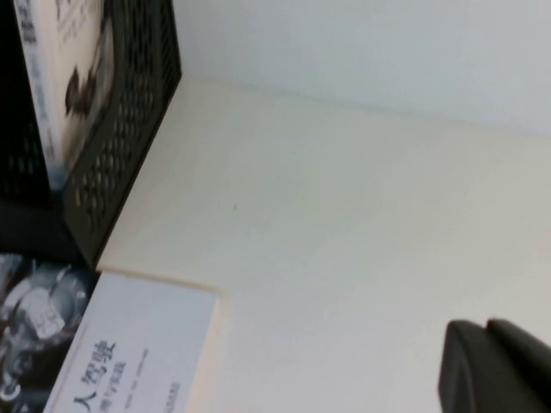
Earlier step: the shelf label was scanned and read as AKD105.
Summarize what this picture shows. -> A mostly empty pale tabletop has books and a black mesh holder at its left side, with a dark gripper tip showing in the lower right corner.
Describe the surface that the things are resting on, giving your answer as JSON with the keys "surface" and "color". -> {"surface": "table", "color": "white"}
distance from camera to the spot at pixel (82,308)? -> Somewhere near 0.438 meters.
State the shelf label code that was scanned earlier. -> AKD105
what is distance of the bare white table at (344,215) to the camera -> Roughly 0.513 meters from the viewpoint.
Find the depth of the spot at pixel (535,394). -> About 0.084 meters.
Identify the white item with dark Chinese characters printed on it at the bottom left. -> It is a book with a white cover.
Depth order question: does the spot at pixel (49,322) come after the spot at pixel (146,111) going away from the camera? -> Nope.
